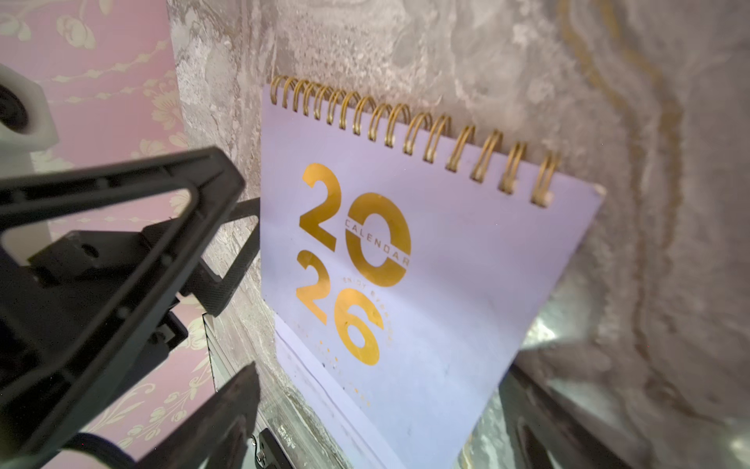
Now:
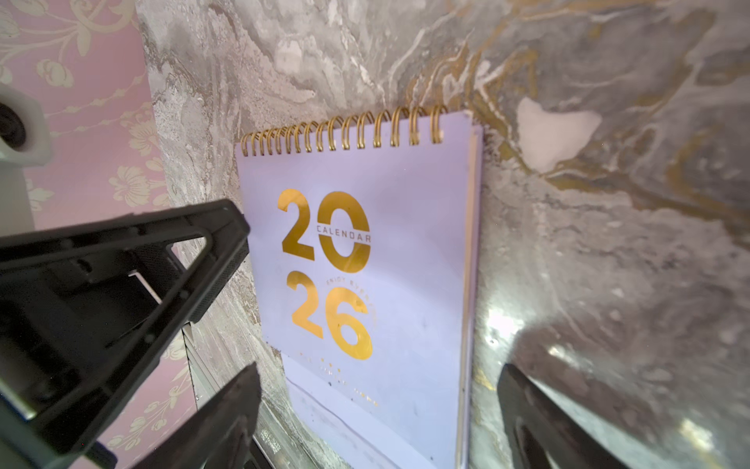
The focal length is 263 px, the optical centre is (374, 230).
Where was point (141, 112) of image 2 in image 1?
[165, 81]
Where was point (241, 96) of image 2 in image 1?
[279, 22]
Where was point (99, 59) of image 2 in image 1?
[121, 19]
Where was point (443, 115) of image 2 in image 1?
moved
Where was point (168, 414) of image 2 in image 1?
[188, 405]
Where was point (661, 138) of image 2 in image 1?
out of view
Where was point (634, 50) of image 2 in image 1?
out of view
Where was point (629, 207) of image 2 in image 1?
out of view
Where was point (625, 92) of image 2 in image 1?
out of view
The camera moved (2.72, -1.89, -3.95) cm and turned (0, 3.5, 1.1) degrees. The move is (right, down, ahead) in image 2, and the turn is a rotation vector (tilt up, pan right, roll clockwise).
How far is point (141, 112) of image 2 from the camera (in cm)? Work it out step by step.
Same point in image 1: (165, 81)
Lens distortion: small, but non-square pixels can throw off triangulation
Depth ≈ 33.1 cm
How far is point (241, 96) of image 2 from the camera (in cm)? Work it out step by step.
Same point in image 1: (279, 22)
Lens distortion: small, but non-square pixels can throw off triangulation
Depth ≈ 17.5 cm
